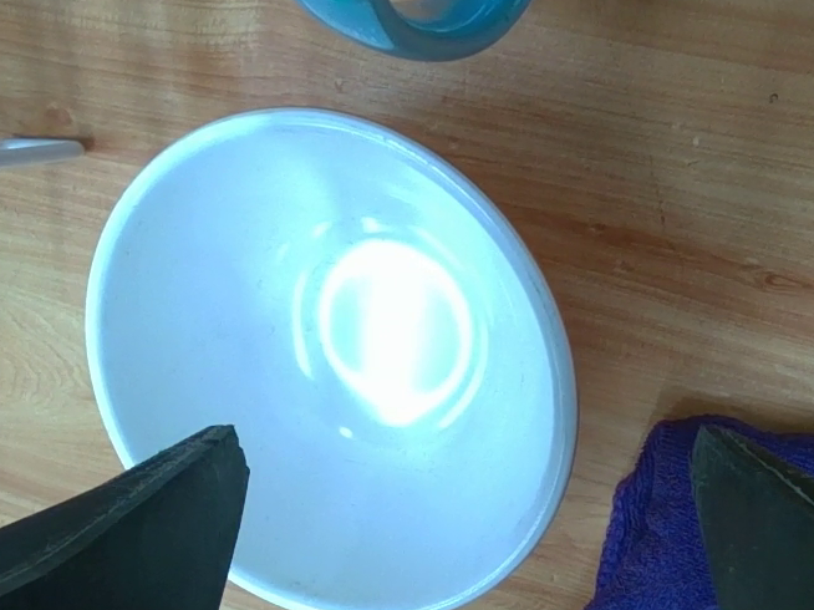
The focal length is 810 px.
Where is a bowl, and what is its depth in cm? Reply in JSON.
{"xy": [321, 309], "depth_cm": 22.1}
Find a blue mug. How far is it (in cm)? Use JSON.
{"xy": [437, 29], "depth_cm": 14.0}
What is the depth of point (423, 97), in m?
0.20
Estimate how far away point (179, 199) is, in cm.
17.9
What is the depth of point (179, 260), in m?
0.19
